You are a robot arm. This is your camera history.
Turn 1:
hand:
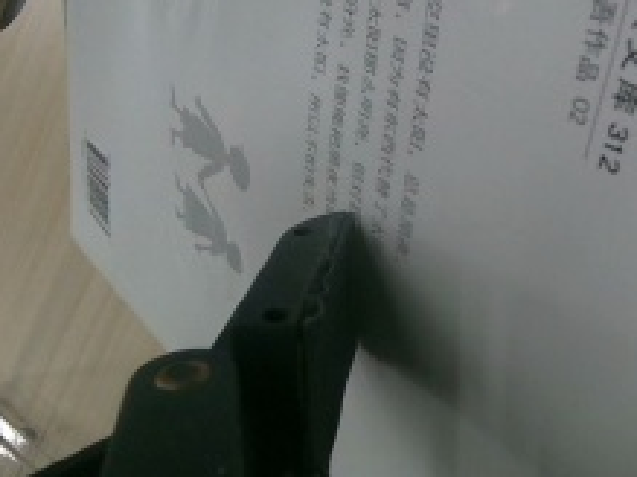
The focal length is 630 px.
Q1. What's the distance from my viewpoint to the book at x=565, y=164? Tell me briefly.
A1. I'd estimate 7.2 cm.

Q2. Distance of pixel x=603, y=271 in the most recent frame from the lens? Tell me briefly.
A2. It's 7.0 cm away.

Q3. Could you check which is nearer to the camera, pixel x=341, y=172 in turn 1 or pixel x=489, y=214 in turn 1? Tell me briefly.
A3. It's pixel x=489, y=214 in turn 1.

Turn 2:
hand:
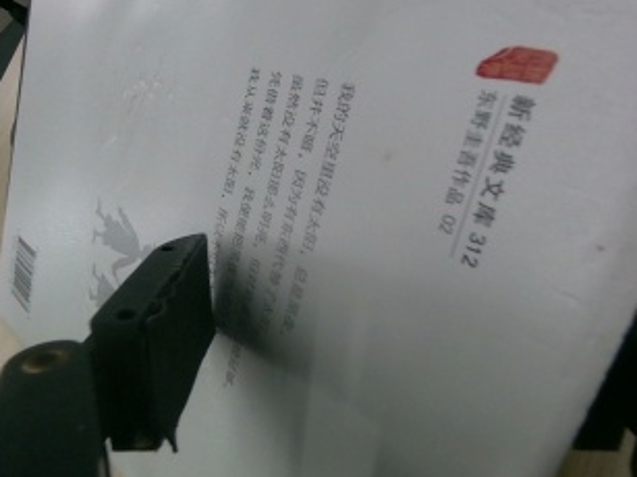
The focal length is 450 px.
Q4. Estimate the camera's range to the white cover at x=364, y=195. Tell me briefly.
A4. The depth is 7.9 cm.

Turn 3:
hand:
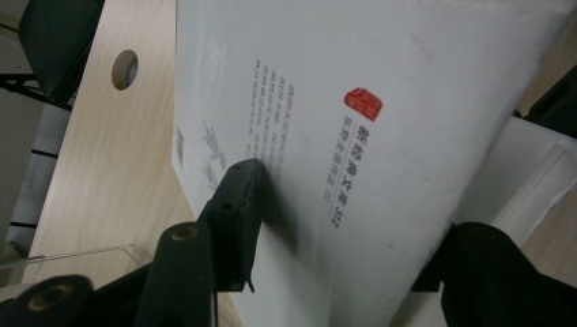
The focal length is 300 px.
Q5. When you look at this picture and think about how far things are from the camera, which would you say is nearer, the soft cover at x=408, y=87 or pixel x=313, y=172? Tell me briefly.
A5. The soft cover at x=408, y=87 is nearer the lens.

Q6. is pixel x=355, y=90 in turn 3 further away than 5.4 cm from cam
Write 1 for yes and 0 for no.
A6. 1

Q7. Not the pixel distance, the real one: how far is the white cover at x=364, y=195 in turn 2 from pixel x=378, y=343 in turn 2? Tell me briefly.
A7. 2.6 cm

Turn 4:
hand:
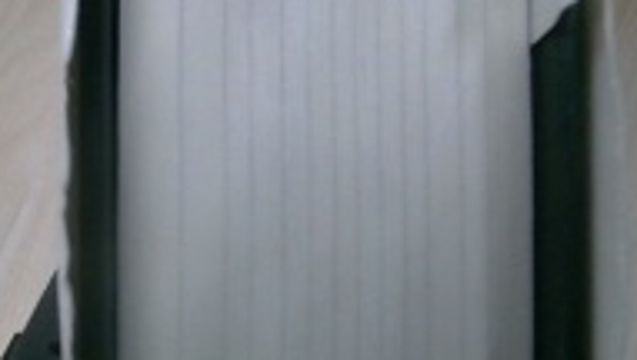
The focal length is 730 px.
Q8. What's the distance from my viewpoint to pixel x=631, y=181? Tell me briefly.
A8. Looks like 28.7 cm.

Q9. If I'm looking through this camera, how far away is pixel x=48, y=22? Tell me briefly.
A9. About 26.9 cm.

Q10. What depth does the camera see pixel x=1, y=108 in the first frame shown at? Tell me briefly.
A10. Somewhere near 34.2 cm.

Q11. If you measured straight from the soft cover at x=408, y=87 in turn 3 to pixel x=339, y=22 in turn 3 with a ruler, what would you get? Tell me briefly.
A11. That's roughly 2.6 cm.

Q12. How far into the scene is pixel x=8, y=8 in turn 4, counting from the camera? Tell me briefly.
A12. Looks like 26.8 cm.

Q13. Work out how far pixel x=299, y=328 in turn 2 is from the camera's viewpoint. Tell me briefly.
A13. Roughly 8.8 cm.

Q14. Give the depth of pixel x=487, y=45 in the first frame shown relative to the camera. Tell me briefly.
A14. Depth: 8.0 cm.

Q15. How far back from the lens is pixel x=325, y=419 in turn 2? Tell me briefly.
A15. About 8.5 cm.

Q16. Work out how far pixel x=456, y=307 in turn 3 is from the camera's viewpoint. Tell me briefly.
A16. The camera is 6.5 cm from pixel x=456, y=307 in turn 3.

